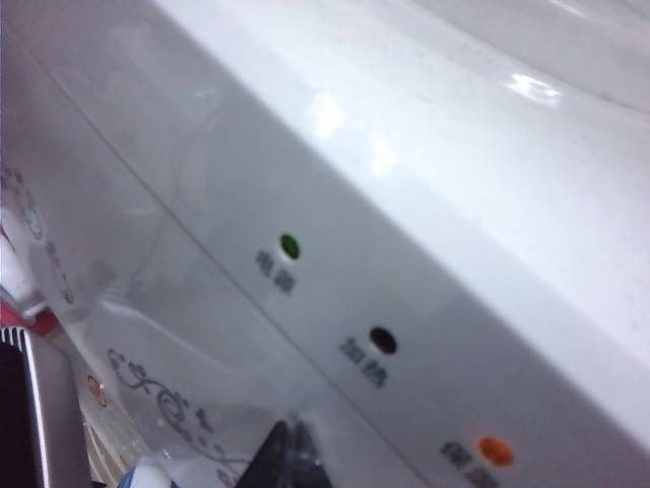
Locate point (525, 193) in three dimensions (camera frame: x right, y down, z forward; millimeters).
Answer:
(35, -9, 83)

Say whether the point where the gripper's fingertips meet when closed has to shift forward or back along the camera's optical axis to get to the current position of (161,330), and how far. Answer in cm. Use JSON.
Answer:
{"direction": "forward", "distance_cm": 3.5}

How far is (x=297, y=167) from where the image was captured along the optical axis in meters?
0.079

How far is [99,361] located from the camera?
0.172m

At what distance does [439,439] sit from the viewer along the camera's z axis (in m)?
0.080

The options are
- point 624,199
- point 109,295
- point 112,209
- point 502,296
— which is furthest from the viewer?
point 109,295

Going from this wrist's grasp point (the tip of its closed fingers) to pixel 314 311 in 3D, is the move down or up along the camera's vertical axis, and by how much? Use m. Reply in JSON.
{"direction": "up", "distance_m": 0.024}

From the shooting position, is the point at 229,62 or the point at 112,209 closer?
the point at 229,62

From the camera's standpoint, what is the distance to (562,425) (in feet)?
0.215

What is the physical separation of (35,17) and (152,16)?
54mm

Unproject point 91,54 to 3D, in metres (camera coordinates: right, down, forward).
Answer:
(-0.055, -0.043, 0.107)

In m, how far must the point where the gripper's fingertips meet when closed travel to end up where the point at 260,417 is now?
0.021

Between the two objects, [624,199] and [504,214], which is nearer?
[504,214]

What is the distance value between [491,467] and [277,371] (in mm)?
47

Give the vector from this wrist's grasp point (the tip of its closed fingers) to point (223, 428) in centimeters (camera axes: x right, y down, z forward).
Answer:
(-2.1, 1.4, 3.3)

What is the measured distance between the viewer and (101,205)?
129 millimetres

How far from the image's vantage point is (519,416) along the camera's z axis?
0.069 m

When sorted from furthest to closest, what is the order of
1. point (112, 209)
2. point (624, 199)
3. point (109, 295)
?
point (109, 295) > point (112, 209) > point (624, 199)

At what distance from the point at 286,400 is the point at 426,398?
1.47 inches

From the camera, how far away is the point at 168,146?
0.327ft

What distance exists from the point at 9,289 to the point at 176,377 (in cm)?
11.8

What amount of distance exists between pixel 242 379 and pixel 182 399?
3.7 cm

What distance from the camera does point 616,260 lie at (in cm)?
7.8

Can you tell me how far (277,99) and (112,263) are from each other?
85mm

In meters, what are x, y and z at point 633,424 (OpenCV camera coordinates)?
(0.040, 0.024, 0.061)

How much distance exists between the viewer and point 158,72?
0.094 metres

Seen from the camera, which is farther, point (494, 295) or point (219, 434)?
point (219, 434)
